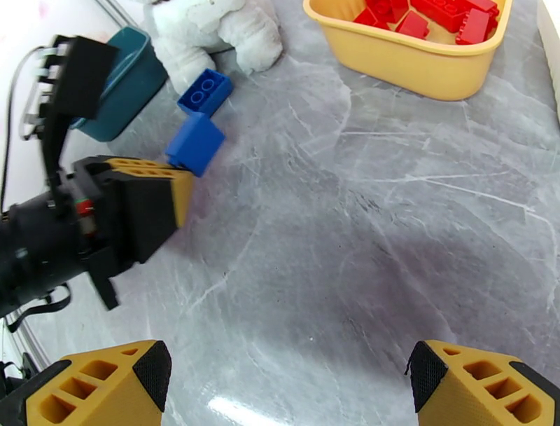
Which one, up or down in the camera frame, makes the tool point straight at the teal tray at [133, 80]?
(A) down
(B) up
-> B
Quick one: lateral offset from the jaws to the teal tray at [133, 80]?
(A) left 18.8 centimetres
(B) right 18.8 centimetres
-> A
how far ahead of the gripper tips is the teal tray at [133, 80] along its axis
(A) 53.6 centimetres
(B) 27.4 centimetres
-> B
